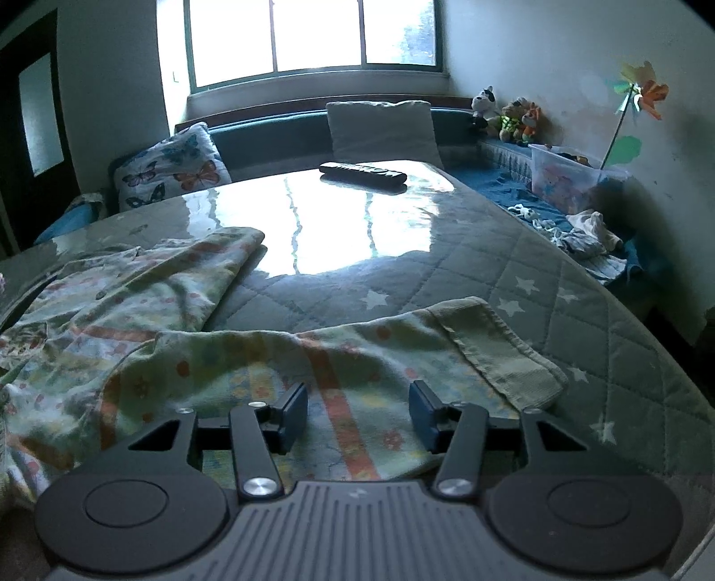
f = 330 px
| table pixel | column 559, row 286 |
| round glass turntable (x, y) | No round glass turntable visible. |
